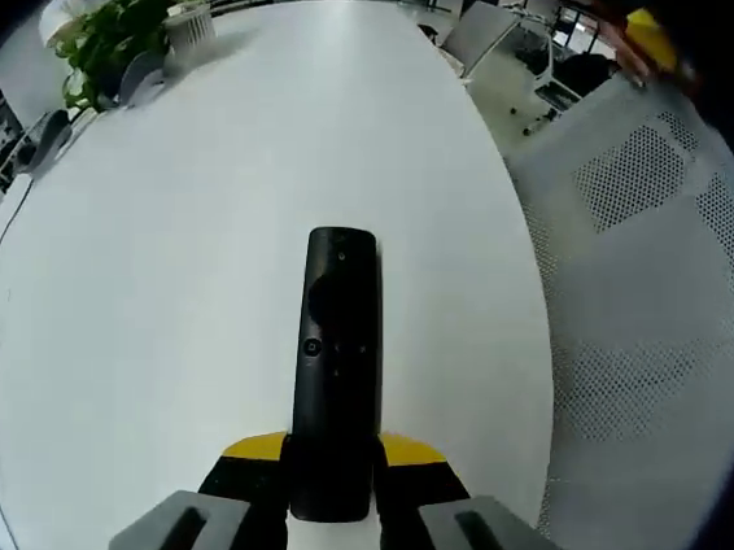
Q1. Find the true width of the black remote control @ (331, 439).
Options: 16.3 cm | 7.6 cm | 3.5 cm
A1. 3.5 cm

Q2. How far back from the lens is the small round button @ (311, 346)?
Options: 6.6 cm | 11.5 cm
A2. 11.5 cm

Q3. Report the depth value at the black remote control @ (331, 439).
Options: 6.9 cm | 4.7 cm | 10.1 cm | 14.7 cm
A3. 10.1 cm

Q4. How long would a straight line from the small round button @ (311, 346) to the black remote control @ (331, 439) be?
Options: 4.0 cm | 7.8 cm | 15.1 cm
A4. 4.0 cm

